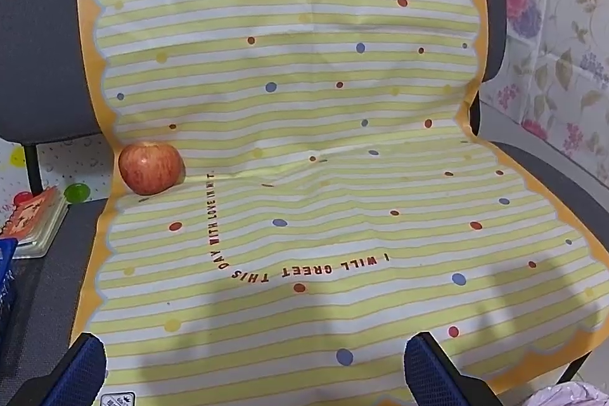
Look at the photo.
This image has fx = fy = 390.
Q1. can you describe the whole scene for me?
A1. a yellow and white striped sheet with colourful dots and an orange border is spread over a dark padded seat, and an apple sits toward the left. there's a floral patterned surface at the upper right and a few small items at the left edge. two dark gripper fingers poke in from the bottom.

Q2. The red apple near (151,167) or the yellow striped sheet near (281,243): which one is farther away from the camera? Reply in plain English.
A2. The red apple is farther.

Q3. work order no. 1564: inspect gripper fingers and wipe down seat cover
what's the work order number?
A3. the work order number is 1564.

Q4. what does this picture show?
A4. a red apple resting on a striped, dotted sheet draped over a dark seat, with two gripper fingers at the bottom edge.

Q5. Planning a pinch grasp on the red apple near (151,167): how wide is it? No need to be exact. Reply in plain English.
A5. About 83 millimetres across.

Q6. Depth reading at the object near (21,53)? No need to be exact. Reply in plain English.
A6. Maybe 404 millimetres.

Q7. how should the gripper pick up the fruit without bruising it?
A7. close the fingers gently around its sides and lift it slowly without squeezing hard.

